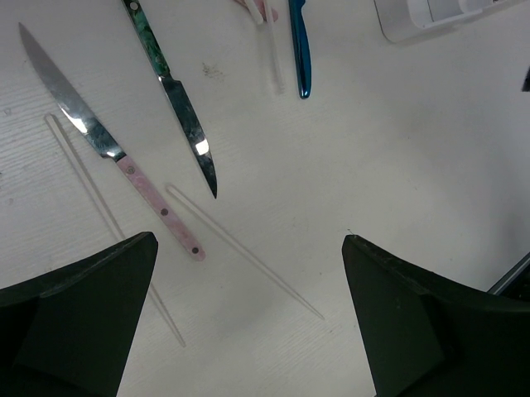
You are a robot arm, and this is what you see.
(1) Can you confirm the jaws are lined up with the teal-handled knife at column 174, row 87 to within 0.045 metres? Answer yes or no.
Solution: no
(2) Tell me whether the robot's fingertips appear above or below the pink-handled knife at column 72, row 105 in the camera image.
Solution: below
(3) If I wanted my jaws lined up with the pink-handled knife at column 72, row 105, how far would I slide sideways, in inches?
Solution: left by 5.8
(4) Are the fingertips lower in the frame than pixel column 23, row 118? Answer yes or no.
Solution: yes
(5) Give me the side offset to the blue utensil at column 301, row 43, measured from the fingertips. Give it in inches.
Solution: right by 1.8
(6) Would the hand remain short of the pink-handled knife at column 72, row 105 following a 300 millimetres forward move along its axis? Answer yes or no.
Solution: no
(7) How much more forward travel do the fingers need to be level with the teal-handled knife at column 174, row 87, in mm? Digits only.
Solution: 182
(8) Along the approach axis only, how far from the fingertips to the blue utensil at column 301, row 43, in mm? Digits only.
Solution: 266
